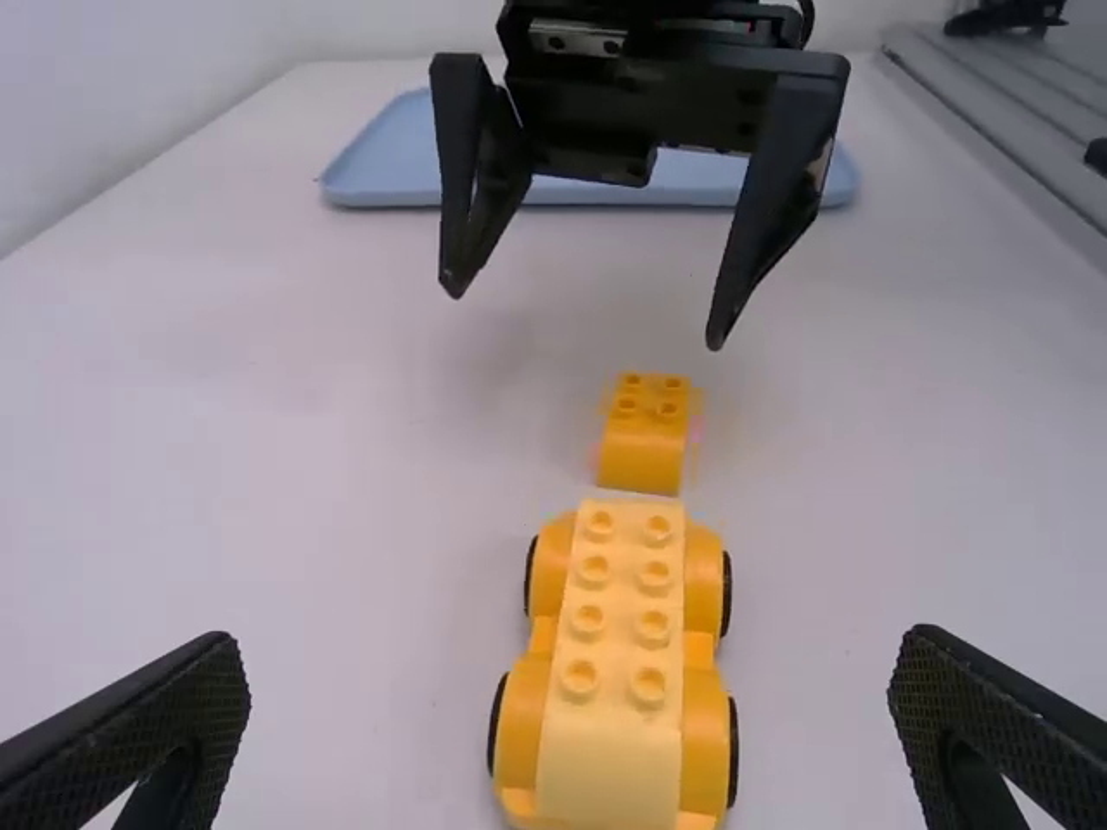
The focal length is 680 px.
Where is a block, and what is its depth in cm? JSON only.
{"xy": [642, 434], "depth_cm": 25.5}
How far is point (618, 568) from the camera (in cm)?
18.6
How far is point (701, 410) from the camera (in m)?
0.297
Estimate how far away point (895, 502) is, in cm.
25.3
